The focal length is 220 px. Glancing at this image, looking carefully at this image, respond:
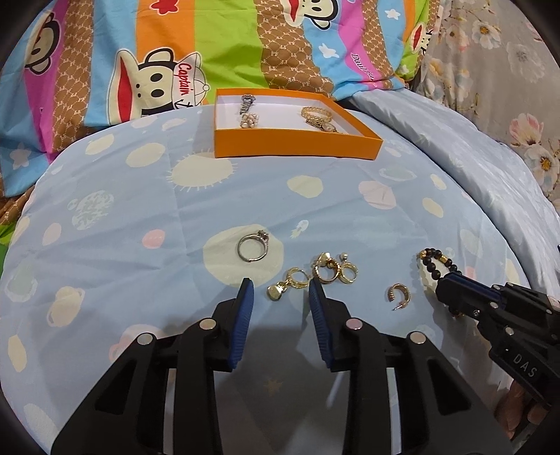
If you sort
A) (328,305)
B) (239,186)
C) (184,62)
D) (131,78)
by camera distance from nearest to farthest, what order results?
(328,305), (239,186), (131,78), (184,62)

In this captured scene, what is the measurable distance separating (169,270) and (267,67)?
47.7cm

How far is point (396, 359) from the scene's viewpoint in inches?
2.37

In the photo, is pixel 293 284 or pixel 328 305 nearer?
pixel 328 305

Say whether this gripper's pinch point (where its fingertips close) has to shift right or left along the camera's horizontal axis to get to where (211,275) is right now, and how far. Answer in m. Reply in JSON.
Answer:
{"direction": "left", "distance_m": 0.043}

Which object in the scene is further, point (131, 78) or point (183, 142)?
point (131, 78)

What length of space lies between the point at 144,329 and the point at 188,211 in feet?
0.313

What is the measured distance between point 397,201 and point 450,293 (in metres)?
0.122

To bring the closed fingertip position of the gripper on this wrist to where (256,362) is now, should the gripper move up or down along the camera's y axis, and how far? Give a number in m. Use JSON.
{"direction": "down", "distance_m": 0.037}

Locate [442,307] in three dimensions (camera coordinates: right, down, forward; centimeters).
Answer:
(13.2, 6.4, 12.9)

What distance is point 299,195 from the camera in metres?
0.188

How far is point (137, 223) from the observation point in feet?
0.474

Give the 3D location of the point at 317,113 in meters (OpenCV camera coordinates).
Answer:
(0.067, -0.201, 0.341)

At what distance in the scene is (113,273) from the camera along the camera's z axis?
0.377 feet

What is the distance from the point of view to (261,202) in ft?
0.578

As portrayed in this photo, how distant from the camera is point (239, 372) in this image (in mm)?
93

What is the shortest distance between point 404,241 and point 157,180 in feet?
0.768

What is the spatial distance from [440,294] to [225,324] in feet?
0.477

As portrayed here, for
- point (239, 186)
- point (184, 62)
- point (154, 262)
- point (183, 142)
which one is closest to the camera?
point (154, 262)

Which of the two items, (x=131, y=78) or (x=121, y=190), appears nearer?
(x=121, y=190)

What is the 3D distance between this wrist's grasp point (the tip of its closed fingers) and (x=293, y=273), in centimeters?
1.3

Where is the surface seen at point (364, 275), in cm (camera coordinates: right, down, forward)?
(6.0, 3.4, 14.2)

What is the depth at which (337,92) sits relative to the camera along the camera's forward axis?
420 millimetres

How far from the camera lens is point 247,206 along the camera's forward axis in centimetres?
17.1

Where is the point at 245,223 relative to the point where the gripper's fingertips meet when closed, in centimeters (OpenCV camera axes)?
(-2.5, -3.8, 2.9)

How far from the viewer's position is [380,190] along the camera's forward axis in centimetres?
21.4

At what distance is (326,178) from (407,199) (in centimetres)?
10.1
